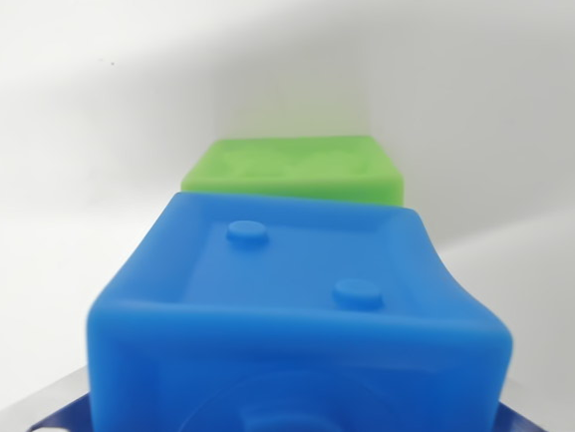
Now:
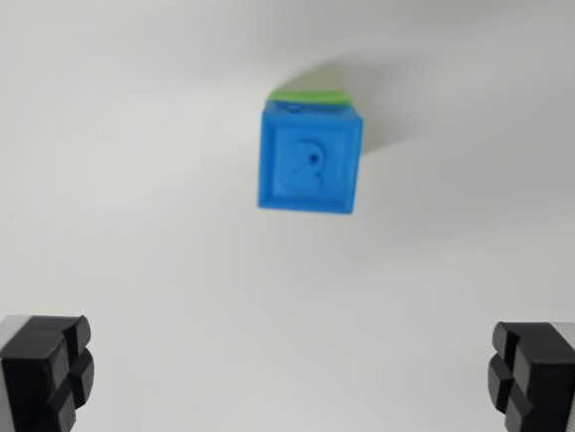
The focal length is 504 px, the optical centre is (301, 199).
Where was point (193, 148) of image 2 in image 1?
[62, 252]
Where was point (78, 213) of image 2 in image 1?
out of view
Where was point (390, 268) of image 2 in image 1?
out of view
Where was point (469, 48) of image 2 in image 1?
out of view
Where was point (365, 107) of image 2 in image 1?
[417, 169]
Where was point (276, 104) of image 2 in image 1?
[205, 204]
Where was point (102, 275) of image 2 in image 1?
out of view
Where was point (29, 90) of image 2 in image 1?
out of view
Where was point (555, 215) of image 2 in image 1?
out of view
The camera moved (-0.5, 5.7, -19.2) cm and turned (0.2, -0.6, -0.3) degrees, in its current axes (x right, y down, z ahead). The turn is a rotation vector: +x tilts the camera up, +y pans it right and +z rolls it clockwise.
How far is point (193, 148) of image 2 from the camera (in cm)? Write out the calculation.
Same point in image 1: (62, 252)
Lens distortion: small
Corrected for the turn = (62, 252) rotated by (-0.2, 0.6, 0.3) degrees = (68, 252)
Disparity in x = 68 - 193 = -125 px
Pixels from centre = 68 - 301 = -233 px
Depth = (focal length × move right - pixels from centre × move ahead) / disparity = (504 × (-0.5) - (-233) × (-19.2)) / (-125) = (-252 - 4473.6) / (-125) = -4725.6 / (-125) = 37.8 cm
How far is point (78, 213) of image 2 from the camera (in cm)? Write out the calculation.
Same point in image 1: out of view, so can't triangulate
Estimated depth ≈ 39.3 cm
